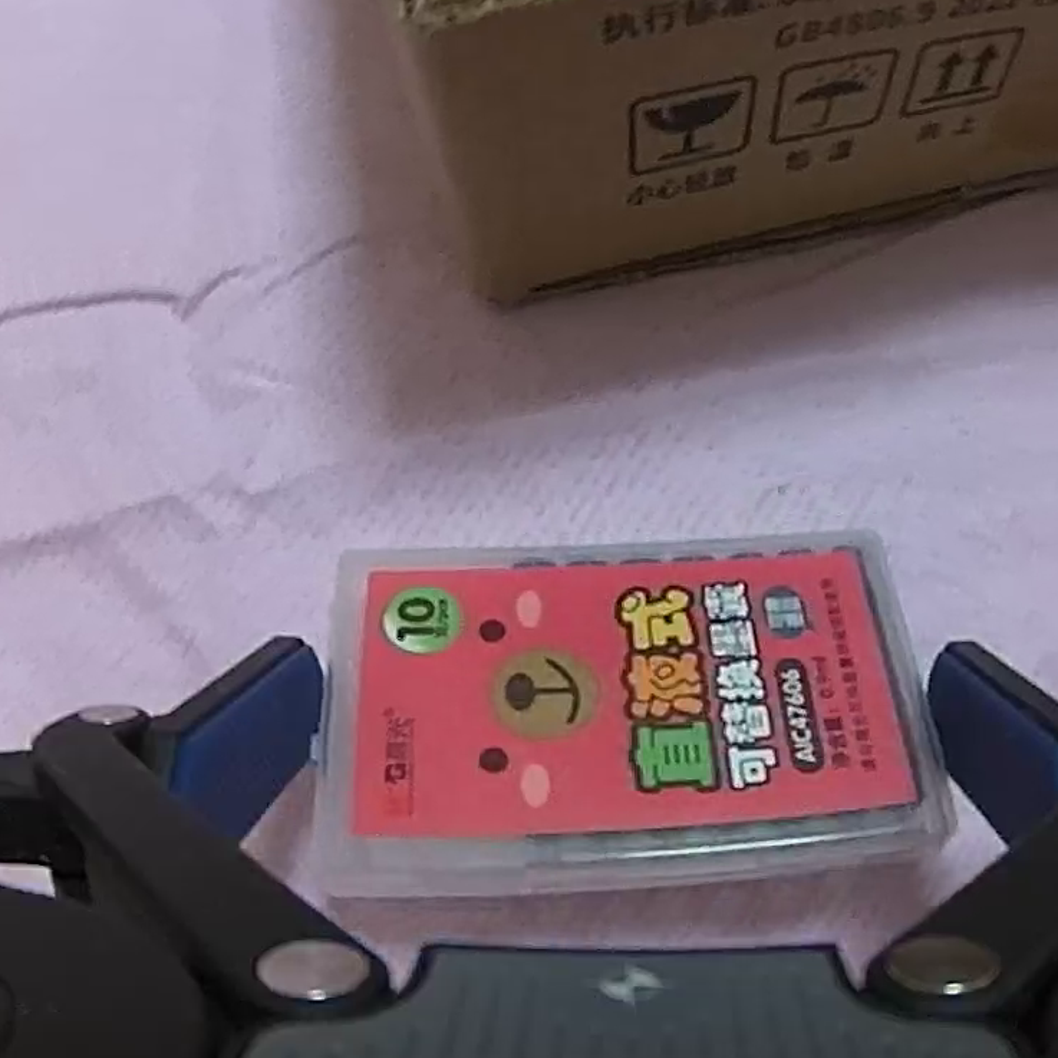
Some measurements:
Q: Someone wants to drag the pink cloth near (x=69, y=313) to the brown cardboard box near (x=668, y=106). Do they drag it right or left in the picture?
A: right
Q: The red packet remains still. In the picture, must the pink cloth near (x=69, y=313) travel down or up to get to it?
A: down
Q: With respect to the picture, does the pink cloth near (x=69, y=313) head down or up to reach the brown cardboard box near (x=668, y=106)?
A: up
Q: Taking the red packet as the fixed target, in which direction, right or left, must the pink cloth near (x=69, y=313) travel within the frame?
A: right
